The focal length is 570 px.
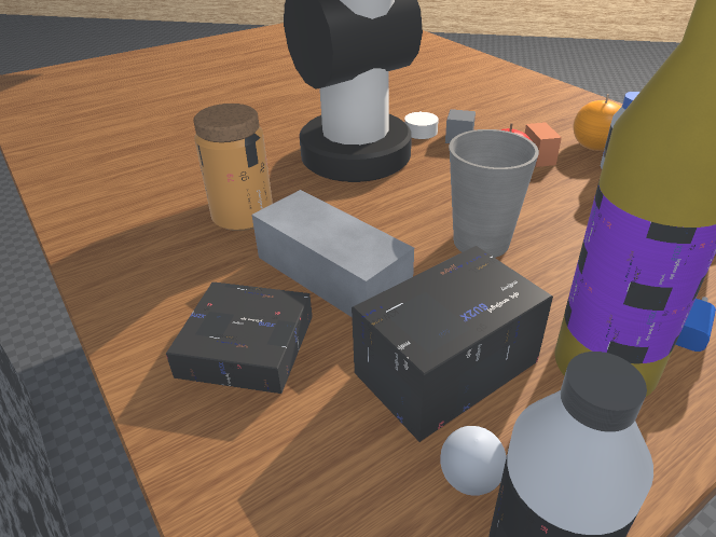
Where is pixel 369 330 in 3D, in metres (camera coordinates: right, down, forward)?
(0.008, 0.041, 0.379)

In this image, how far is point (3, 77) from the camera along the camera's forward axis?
3.112 feet

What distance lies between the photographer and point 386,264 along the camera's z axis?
0.453m

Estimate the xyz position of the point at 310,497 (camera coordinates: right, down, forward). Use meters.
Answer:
(-0.029, 0.140, 0.353)

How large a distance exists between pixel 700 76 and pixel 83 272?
1.659 feet

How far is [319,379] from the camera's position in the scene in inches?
16.80

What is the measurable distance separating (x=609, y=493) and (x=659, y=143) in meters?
0.179

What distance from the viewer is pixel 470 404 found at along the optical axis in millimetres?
399

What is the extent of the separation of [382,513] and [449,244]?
282mm

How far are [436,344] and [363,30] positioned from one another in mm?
353

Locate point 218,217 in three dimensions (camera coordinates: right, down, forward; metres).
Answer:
(-0.138, -0.051, 0.572)

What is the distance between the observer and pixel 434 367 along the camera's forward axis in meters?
0.343

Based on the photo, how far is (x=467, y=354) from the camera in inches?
14.11

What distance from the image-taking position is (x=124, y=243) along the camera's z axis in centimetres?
57.0

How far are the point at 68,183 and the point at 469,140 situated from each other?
45.8 cm

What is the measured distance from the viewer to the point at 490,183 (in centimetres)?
47.5

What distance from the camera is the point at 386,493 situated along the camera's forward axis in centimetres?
35.4

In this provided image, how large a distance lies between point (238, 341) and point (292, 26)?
36.0 centimetres
